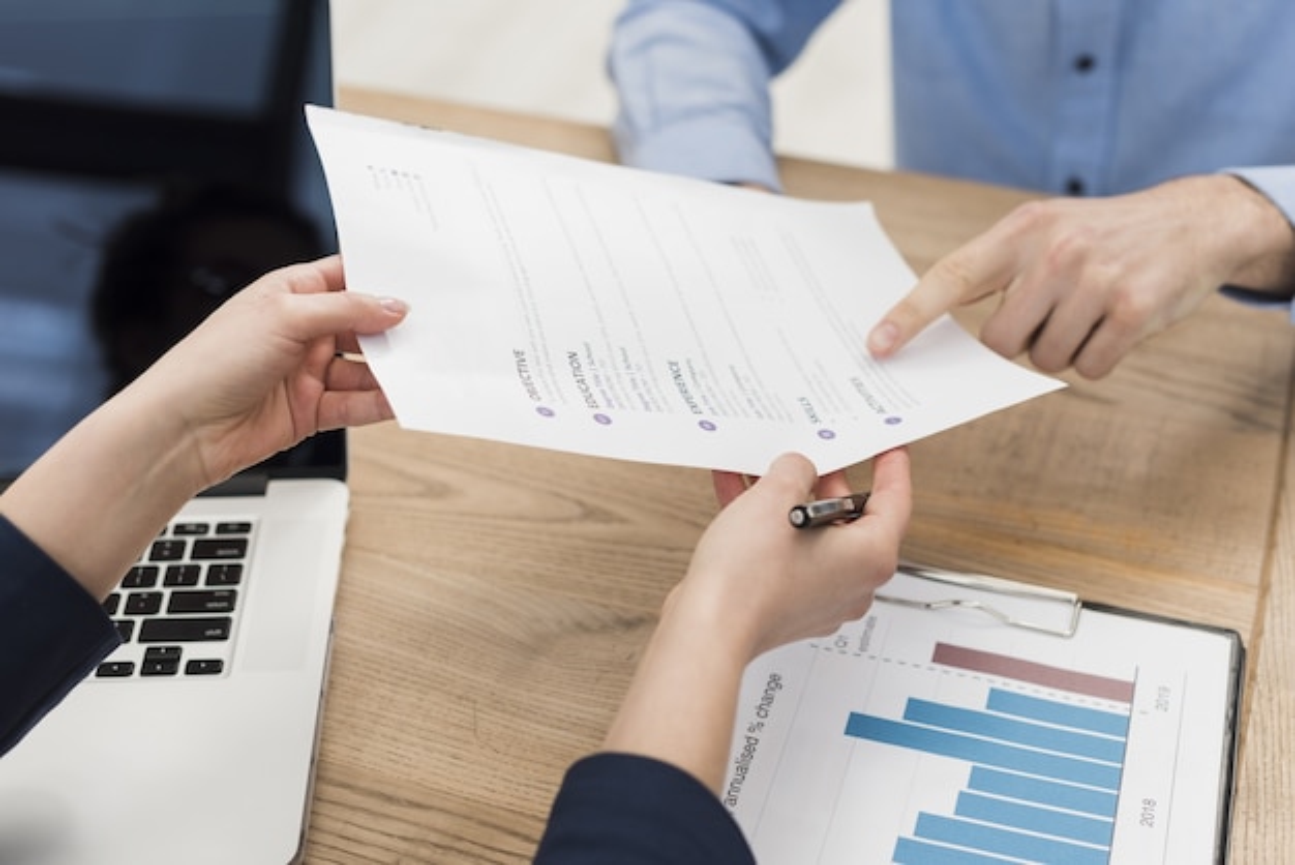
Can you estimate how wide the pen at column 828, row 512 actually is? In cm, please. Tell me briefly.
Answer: Maybe 0.9 centimeters.
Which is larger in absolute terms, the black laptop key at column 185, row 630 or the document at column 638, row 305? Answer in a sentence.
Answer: The document is the bigger object.
